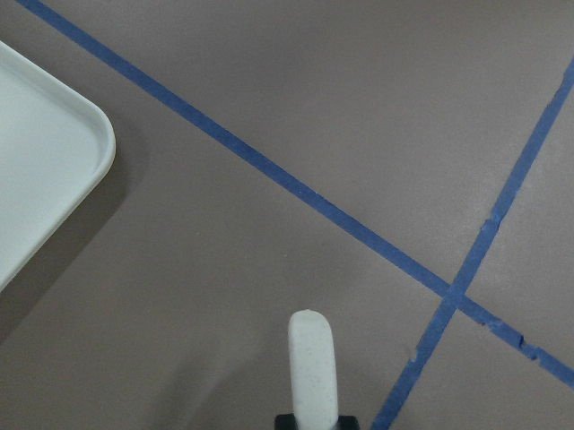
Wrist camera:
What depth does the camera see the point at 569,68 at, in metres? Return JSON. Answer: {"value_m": 0.312}
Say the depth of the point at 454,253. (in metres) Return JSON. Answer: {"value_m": 0.260}
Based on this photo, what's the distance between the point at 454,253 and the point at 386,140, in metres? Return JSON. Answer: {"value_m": 0.086}
